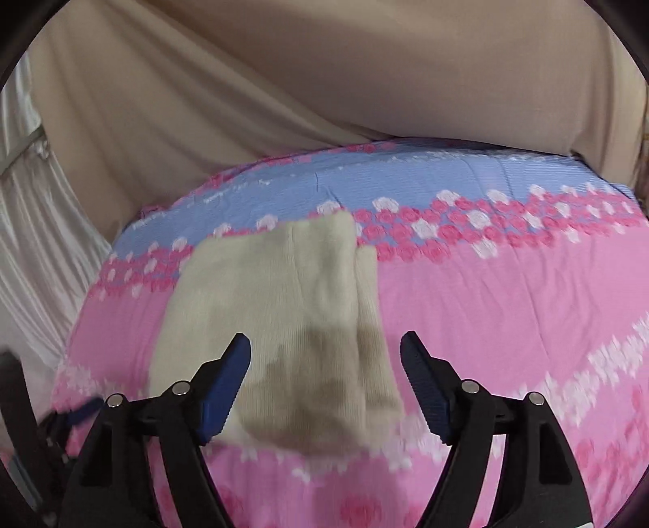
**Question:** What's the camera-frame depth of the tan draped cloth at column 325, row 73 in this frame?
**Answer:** approx. 33.4 centimeters

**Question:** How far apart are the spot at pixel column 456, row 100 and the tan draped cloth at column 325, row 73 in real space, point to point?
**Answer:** approx. 23.4 centimeters

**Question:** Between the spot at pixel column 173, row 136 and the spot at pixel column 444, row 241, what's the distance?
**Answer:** approx. 61.1 centimeters

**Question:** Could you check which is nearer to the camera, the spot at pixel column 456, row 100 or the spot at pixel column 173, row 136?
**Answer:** the spot at pixel column 456, row 100

